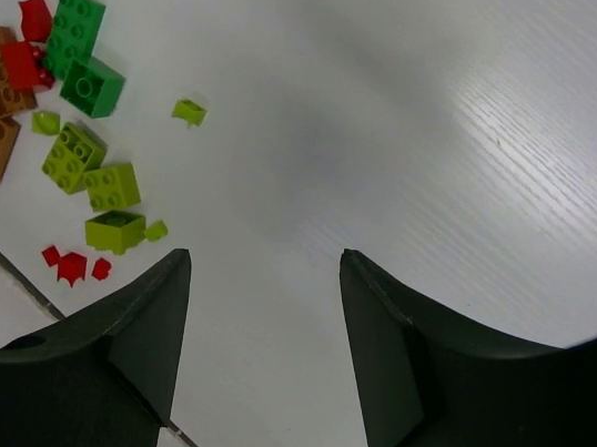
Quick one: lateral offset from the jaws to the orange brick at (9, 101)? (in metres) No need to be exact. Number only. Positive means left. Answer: 0.20
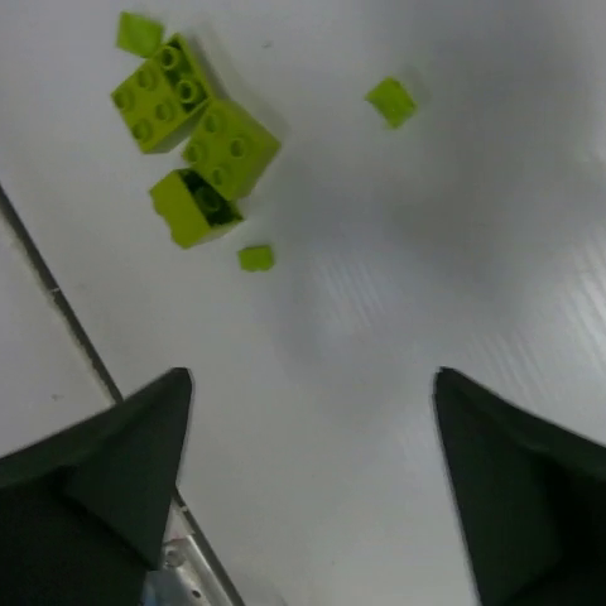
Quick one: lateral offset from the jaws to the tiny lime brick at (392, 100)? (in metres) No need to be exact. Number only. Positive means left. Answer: -0.03
